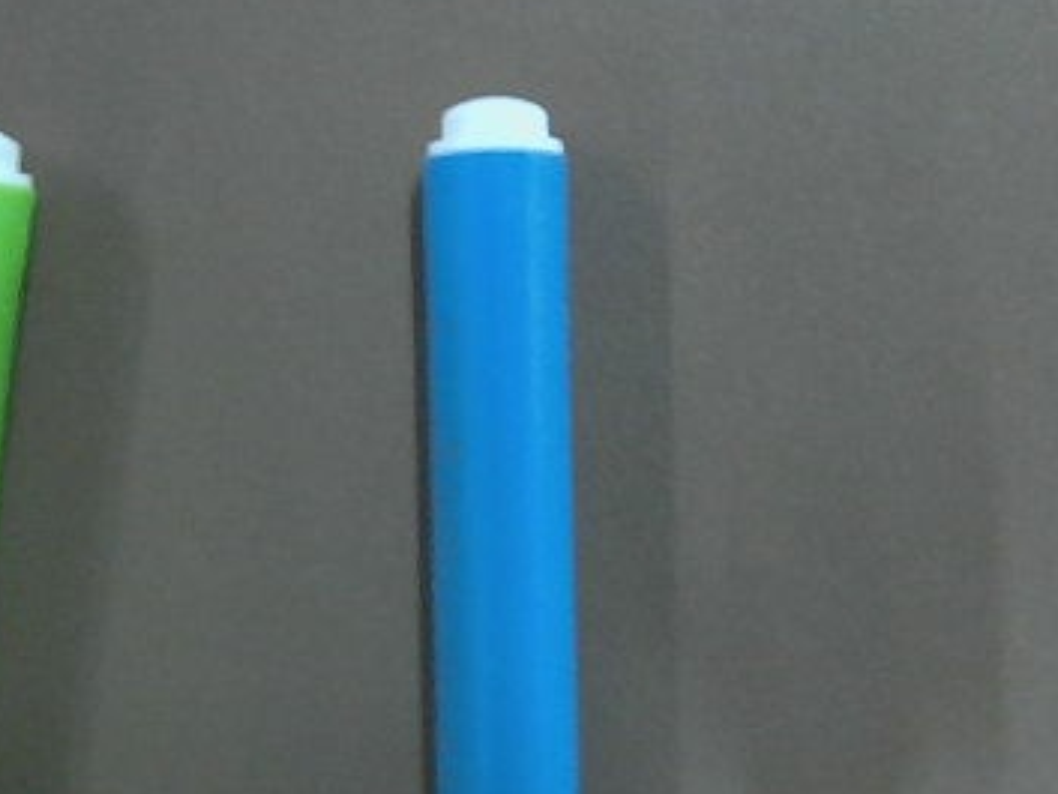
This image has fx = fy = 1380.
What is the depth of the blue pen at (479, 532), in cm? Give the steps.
Physical size ≈ 1.6 cm
Edges: (425, 533), (572, 531)
Size in the image = √((572 − 425)² + (533 − 531)²) = 147 px
Distance = focal length × physical size / size in the image = 1380 × 1.6 / 147 = 15.0 cm
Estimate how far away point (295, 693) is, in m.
0.160
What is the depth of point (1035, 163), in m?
0.162
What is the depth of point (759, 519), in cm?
16.1
